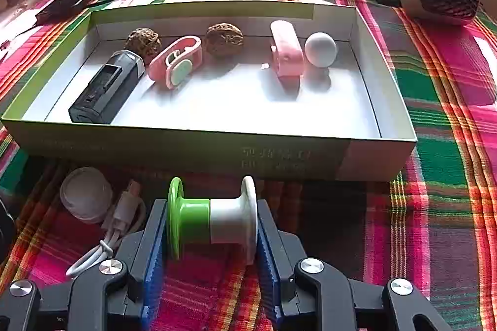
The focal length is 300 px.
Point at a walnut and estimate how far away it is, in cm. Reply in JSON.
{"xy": [224, 39], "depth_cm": 22.0}
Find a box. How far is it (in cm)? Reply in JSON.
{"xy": [341, 124], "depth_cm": 17.8}
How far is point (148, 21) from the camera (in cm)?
25.8
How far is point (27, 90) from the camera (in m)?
0.187
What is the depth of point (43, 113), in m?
0.206
